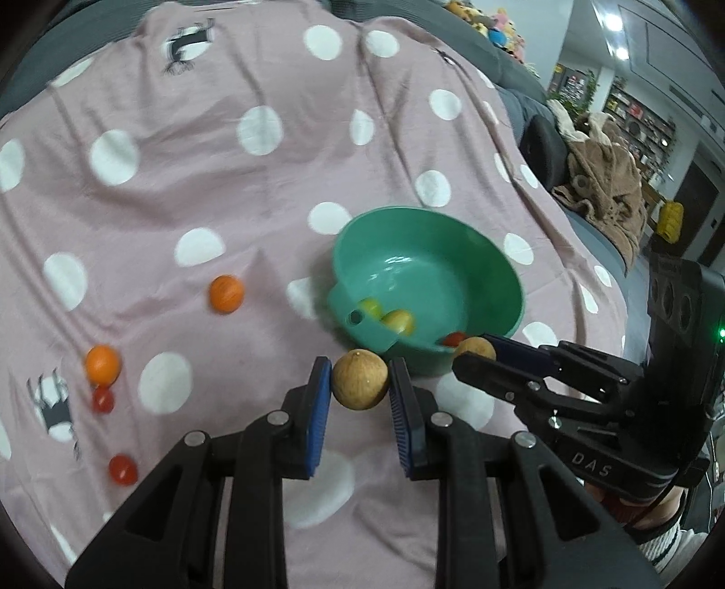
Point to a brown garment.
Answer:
(607, 181)

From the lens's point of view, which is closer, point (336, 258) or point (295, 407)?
point (295, 407)

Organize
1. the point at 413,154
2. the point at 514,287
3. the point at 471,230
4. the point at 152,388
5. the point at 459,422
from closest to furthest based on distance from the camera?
the point at 459,422
the point at 152,388
the point at 514,287
the point at 471,230
the point at 413,154

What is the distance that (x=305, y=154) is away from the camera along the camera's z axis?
0.375 meters

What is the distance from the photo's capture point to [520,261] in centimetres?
43.0

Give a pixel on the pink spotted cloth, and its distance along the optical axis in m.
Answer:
(272, 190), 0.364 m

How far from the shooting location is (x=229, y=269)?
0.969ft

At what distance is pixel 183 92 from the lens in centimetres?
20.6

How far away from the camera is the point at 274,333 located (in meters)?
0.268

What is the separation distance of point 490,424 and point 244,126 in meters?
0.444

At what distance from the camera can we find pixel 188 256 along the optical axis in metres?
0.296

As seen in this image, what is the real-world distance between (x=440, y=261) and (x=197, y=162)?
13.43 inches

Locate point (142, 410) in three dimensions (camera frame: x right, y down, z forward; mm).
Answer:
(-216, 111, 191)

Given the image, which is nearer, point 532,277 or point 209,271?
point 209,271

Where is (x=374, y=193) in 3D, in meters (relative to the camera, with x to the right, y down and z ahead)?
(0.019, -0.174, 0.449)

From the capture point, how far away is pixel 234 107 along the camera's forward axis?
0.258 meters

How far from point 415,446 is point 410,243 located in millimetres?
308

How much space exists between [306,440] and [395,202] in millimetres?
439

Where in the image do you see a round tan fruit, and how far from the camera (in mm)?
[360, 383], 101 mm

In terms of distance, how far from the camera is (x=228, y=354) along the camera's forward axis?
0.250 meters
